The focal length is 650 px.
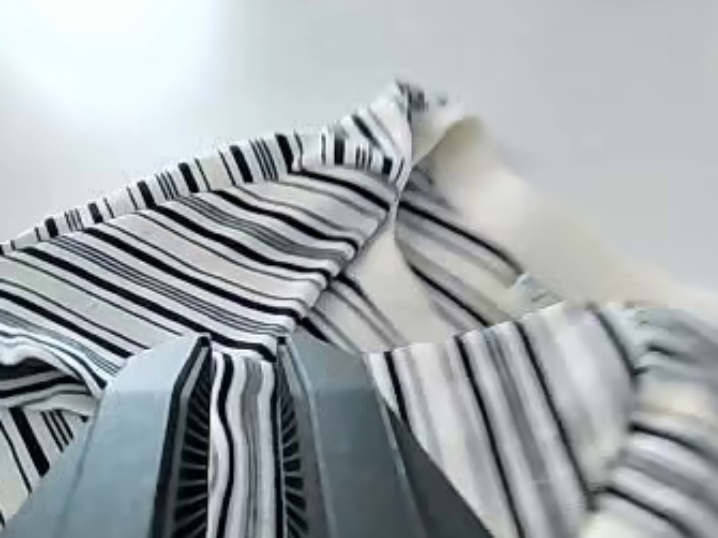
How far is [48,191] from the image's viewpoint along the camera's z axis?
0.267 metres

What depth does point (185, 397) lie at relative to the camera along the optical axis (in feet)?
0.240

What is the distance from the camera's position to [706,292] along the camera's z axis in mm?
222

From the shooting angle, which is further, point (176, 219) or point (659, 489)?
point (176, 219)

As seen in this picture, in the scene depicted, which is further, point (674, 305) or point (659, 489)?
point (674, 305)

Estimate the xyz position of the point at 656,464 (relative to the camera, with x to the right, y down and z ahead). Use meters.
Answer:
(0.070, 0.047, 0.165)

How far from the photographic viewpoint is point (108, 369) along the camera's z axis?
0.186 metres

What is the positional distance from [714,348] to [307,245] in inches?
4.70

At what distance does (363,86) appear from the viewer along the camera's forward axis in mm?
314

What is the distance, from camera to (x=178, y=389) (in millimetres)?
74

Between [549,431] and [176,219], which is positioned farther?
[176,219]

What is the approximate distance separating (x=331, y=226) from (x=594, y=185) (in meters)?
0.102

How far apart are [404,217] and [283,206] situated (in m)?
0.042

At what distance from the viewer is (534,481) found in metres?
0.166

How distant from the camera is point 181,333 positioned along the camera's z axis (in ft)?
0.658

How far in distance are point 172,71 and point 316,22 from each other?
8.3 centimetres

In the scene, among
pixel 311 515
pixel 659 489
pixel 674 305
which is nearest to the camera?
pixel 311 515

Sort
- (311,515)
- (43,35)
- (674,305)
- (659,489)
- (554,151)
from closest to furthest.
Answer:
(311,515)
(659,489)
(674,305)
(554,151)
(43,35)

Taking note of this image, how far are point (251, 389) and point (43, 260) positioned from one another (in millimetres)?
100

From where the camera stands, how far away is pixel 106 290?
0.213m

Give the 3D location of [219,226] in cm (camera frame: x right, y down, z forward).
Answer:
(-5.0, -1.5, 22.9)

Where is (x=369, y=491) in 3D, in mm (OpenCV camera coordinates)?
(1, 22, 64)

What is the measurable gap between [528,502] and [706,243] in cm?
12.3
